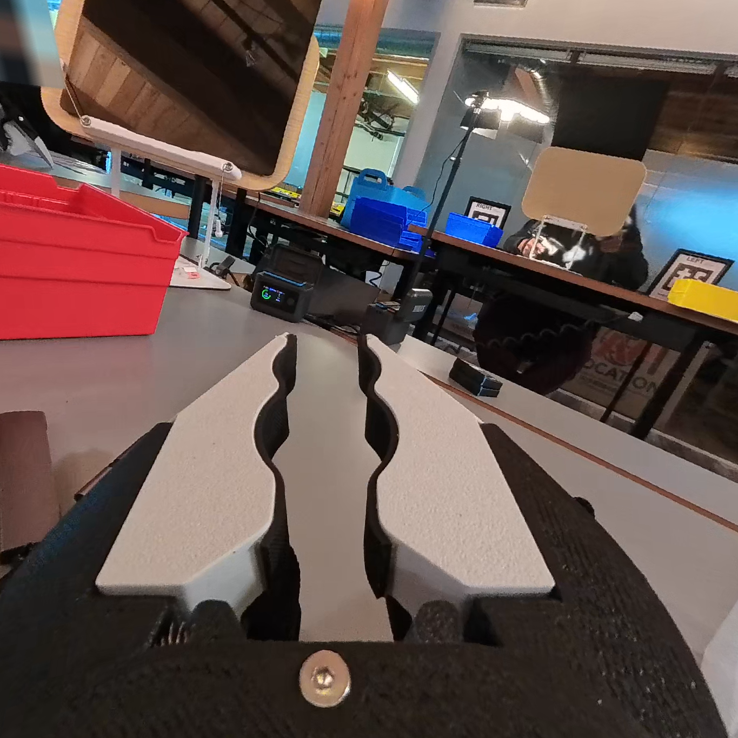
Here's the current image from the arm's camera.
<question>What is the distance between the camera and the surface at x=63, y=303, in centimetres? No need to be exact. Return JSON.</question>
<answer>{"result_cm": 32}</answer>
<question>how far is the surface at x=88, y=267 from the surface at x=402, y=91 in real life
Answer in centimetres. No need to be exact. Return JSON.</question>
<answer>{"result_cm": 466}</answer>
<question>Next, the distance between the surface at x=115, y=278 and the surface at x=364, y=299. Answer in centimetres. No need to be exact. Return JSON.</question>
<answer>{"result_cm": 43}</answer>
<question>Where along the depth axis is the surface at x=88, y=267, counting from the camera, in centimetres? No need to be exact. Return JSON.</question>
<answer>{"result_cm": 32}</answer>
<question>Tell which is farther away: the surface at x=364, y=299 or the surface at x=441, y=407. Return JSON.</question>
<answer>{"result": "surface at x=364, y=299"}</answer>
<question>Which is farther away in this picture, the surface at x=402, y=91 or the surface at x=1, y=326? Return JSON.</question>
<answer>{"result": "surface at x=402, y=91"}</answer>
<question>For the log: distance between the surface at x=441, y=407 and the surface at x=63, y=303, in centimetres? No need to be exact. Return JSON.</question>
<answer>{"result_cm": 34}</answer>
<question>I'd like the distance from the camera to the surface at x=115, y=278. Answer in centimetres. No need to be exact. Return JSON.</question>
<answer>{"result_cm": 34}</answer>
